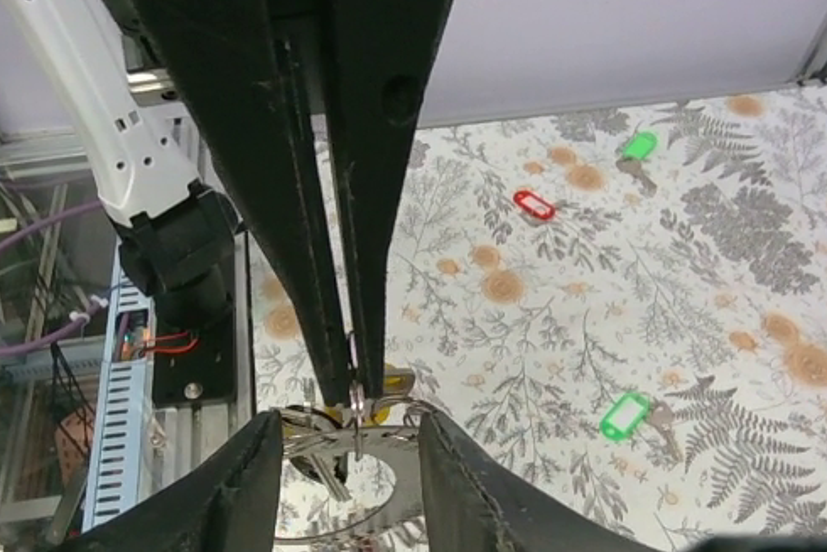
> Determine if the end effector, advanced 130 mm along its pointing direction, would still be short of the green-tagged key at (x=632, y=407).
Yes.
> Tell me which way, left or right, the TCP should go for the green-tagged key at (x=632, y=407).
Right.
